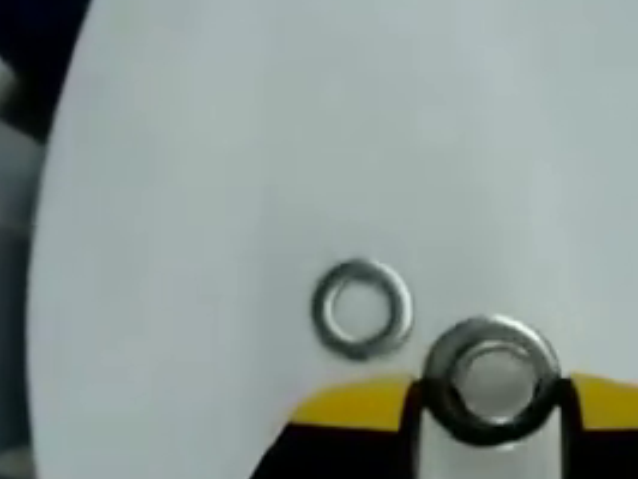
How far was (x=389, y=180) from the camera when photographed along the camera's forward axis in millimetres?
192

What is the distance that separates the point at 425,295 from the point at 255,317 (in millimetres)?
64

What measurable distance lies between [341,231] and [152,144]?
0.10m

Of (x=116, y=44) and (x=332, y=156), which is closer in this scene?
(x=332, y=156)

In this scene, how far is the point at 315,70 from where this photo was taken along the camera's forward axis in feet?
0.70

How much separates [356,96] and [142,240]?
0.11 metres

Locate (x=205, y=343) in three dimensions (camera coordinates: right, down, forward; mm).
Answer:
(-45, 40, 193)

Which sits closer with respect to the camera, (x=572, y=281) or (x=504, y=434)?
(x=504, y=434)

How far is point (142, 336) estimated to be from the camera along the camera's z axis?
7.88 inches

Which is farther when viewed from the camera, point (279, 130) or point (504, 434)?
point (279, 130)

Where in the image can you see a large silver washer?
[495, 377]

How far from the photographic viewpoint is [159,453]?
18.6 centimetres

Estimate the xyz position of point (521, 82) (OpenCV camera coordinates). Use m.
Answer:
(0.082, -0.065, 0.190)

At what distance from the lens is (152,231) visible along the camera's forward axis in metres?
0.21

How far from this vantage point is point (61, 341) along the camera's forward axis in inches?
8.29

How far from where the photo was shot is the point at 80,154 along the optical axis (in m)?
0.24

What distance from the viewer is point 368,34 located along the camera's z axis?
21.4 centimetres

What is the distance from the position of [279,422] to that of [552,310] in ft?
0.35
